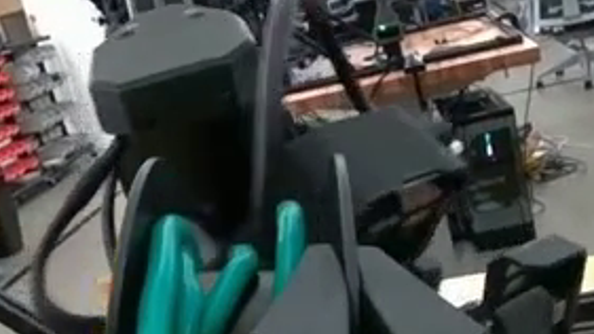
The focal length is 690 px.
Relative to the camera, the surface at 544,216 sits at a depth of 2.89 meters.
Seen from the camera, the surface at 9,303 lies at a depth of 0.69 meters.
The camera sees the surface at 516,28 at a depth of 2.31 meters.
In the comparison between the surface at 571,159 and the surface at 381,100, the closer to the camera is the surface at 381,100.
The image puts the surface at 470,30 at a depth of 2.51 meters.
